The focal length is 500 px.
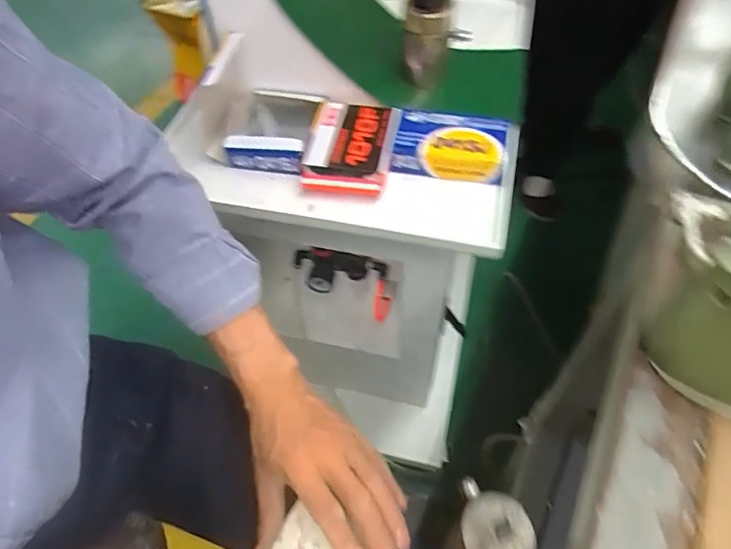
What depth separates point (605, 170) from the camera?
50.55 inches

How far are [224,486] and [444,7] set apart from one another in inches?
19.90

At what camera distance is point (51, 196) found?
1.073 feet

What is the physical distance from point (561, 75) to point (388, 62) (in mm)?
716

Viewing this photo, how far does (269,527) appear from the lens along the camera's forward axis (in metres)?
0.37

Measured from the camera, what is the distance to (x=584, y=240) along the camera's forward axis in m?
1.21

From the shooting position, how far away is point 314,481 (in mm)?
357

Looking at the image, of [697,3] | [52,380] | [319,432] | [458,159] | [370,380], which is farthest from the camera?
[370,380]

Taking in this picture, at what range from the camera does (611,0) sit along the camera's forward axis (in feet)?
2.88

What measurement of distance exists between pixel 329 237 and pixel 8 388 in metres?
0.36

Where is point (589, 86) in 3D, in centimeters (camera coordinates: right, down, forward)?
(50.5, -42.3, 113.1)

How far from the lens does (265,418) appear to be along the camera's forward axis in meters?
0.39

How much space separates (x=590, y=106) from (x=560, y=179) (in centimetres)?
21.6

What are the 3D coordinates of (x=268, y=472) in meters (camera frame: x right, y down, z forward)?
(-0.074, 0.152, 0.384)

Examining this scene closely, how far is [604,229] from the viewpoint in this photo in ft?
3.89

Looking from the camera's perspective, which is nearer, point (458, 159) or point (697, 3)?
point (458, 159)

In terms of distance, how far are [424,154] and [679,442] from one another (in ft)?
1.11

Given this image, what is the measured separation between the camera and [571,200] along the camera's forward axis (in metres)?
1.25

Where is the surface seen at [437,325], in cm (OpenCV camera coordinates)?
(10.9, 7.7, 76.4)

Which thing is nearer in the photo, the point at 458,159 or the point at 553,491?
the point at 458,159

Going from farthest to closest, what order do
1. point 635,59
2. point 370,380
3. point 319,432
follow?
1. point 635,59
2. point 370,380
3. point 319,432

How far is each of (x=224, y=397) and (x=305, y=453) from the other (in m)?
0.12

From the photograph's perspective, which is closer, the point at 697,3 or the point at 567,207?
the point at 697,3
